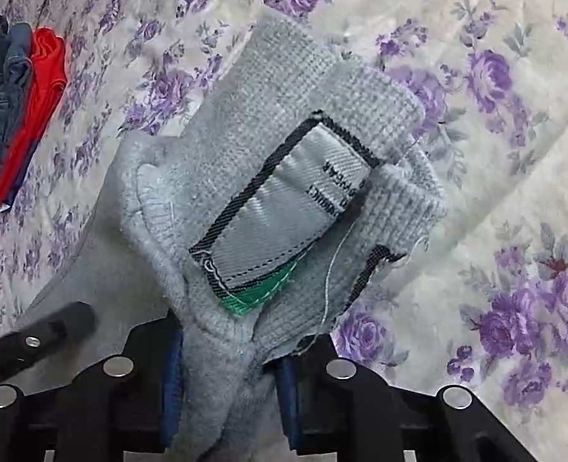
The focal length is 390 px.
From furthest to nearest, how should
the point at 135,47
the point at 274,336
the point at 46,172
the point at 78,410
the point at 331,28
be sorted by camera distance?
the point at 46,172 > the point at 135,47 > the point at 331,28 > the point at 274,336 > the point at 78,410

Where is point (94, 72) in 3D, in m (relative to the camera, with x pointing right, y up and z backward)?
(-0.178, 0.150, -0.316)

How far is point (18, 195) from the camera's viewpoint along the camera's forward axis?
16.32 inches

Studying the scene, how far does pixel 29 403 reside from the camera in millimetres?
66

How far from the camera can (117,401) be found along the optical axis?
0.071 m

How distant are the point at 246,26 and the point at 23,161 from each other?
0.373 m

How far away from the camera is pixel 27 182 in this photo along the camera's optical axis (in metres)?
0.394

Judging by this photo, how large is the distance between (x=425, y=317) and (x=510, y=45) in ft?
0.318

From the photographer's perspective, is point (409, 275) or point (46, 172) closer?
point (409, 275)

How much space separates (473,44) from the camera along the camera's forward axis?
0.118m

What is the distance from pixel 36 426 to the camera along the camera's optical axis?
0.200 feet

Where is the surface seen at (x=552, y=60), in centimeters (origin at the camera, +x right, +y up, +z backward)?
(9.3, 5.3, -9.8)

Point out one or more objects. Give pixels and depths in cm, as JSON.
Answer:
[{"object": "folded clothes", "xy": [14, 108], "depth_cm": 37.1}]

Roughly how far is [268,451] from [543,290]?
0.115 metres

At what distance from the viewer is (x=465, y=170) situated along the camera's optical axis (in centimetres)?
11.7

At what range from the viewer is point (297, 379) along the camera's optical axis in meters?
0.084

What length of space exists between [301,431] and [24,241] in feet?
1.376

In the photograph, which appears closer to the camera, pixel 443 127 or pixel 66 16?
pixel 443 127
